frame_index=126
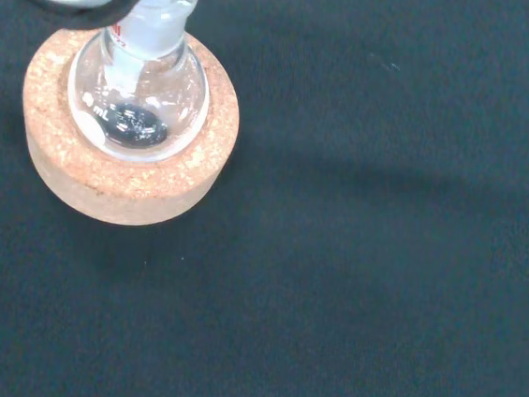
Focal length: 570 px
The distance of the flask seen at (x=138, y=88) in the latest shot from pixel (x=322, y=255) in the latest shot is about 11 cm.
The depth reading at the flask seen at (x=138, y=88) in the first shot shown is 19 cm.
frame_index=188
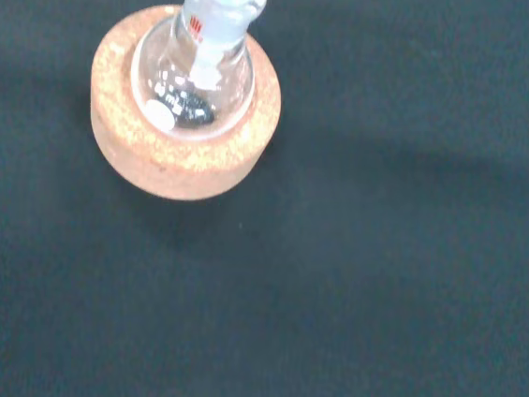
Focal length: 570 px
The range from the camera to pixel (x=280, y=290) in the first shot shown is 23 cm.
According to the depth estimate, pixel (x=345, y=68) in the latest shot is 30 cm from the camera.
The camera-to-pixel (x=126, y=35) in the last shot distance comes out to 24 cm.
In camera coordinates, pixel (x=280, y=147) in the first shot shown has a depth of 26 cm.
